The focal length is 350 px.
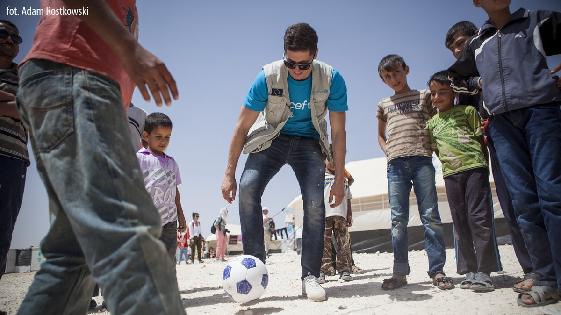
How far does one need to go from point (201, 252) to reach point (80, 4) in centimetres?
1243

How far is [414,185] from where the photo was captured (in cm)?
325

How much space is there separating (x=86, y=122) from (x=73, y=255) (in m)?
0.52

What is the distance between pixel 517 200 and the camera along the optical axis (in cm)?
231

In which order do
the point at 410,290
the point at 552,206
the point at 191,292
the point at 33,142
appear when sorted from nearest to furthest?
1. the point at 33,142
2. the point at 552,206
3. the point at 410,290
4. the point at 191,292

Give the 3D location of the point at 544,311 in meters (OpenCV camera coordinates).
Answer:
(1.45, 0.85, 1.89)

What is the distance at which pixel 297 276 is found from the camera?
444cm

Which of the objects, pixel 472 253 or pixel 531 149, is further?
pixel 472 253

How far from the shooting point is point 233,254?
22172mm

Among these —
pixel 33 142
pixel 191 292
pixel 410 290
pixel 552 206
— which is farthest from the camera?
pixel 191 292

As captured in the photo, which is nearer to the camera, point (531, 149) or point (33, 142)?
point (33, 142)

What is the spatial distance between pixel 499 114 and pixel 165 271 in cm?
247

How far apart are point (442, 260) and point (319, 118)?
163cm

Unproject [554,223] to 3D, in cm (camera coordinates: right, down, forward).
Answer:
(162, 39, 205)

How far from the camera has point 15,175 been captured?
2.49m

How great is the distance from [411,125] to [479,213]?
995mm

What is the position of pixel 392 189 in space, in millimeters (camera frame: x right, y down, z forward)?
(1063, 304, 3275)

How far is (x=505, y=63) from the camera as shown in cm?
238

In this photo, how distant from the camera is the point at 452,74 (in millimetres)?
2916

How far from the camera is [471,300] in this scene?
2273 millimetres

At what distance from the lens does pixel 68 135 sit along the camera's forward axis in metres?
1.00

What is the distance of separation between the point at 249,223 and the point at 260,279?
1.46 feet

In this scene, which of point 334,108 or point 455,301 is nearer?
point 455,301
